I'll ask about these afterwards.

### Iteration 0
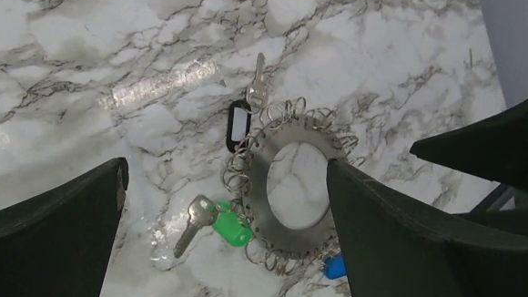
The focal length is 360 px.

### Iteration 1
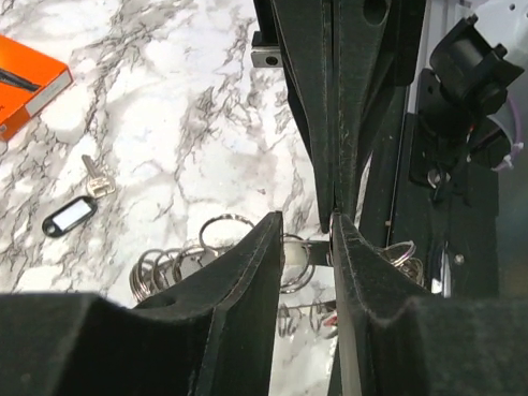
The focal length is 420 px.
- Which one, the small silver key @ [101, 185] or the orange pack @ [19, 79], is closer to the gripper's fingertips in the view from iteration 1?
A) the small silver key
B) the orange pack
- A
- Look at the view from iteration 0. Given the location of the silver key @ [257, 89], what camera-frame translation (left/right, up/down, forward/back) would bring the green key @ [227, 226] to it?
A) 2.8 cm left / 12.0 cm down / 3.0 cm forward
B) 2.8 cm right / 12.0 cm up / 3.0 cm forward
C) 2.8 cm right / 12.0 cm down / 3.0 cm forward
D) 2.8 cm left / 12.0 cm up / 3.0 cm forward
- B
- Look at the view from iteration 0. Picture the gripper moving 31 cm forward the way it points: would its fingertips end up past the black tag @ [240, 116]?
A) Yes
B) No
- A
